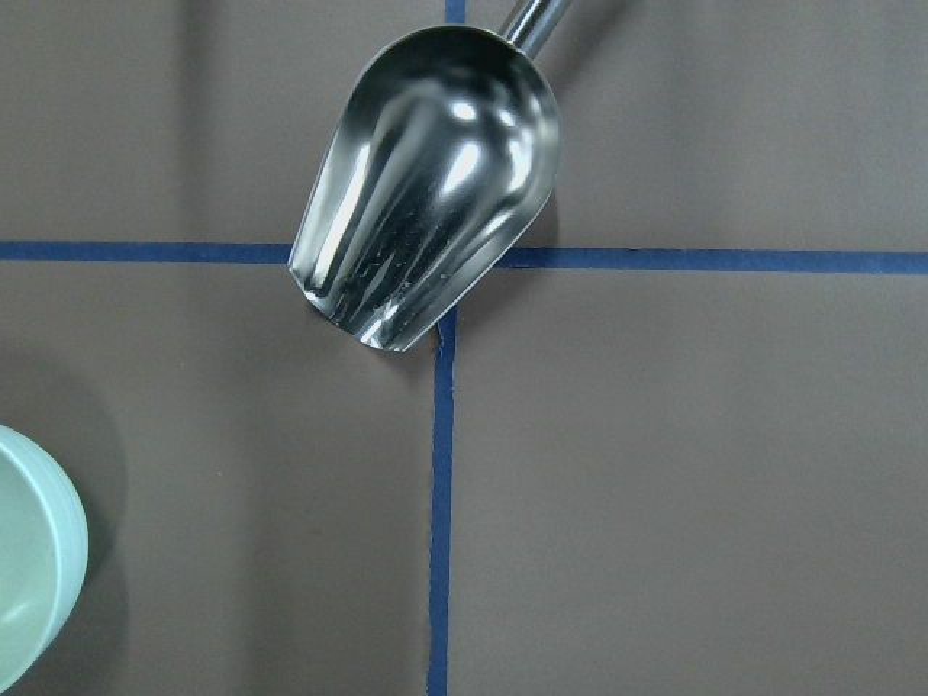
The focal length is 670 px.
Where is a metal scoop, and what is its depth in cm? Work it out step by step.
Pixel: (429, 190)
Edge pixels: (372, 347), (491, 33)
Apparent size = sqrt((491 - 372)^2 + (347 - 33)^2) = 336 px
True size ≈ 14.8 cm
Depth = focal length * true size / apparent size = 670 * 14.8 / 336 = 29.5 cm
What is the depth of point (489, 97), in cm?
29.4
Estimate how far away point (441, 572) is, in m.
0.332
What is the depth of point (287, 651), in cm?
33.8
